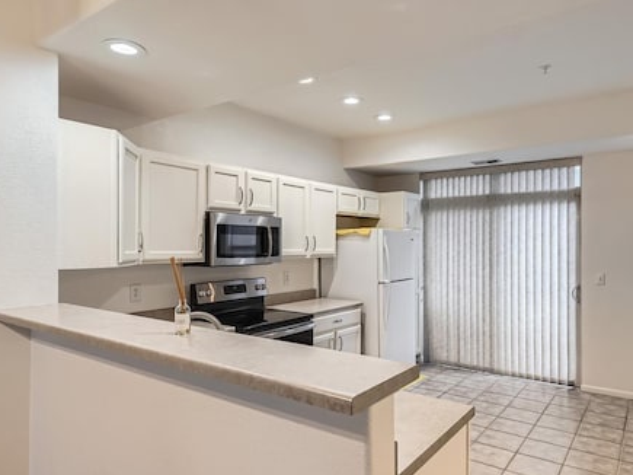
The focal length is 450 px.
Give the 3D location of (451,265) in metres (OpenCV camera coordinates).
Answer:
(1.62, 0.34, 5.29)

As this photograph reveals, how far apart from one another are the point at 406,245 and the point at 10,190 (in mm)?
3756

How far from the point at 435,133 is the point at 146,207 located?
116 inches

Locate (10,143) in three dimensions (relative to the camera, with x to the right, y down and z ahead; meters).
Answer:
(-1.29, -0.39, 1.96)

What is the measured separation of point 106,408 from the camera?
1.56 meters

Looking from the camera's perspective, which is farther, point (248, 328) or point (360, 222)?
point (360, 222)

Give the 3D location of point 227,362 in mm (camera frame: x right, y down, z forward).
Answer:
(-213, 302, 1081)

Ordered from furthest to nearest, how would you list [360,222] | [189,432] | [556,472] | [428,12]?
[360,222]
[556,472]
[428,12]
[189,432]

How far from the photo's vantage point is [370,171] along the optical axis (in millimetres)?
5448

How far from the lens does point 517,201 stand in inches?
191

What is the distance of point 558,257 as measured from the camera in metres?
4.59

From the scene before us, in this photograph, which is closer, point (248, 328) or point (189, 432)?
point (189, 432)

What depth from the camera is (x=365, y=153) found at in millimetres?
5026

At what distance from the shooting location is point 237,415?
3.79ft

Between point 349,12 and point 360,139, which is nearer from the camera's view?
point 349,12

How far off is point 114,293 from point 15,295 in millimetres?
1059

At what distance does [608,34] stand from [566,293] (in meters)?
2.82

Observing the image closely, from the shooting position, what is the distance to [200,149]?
361 centimetres

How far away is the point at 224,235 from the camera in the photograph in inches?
132

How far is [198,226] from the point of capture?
3.18 meters

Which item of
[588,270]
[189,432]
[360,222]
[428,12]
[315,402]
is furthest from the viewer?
[360,222]

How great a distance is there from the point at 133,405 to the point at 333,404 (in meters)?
0.91

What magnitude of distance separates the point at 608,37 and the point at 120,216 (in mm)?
2901
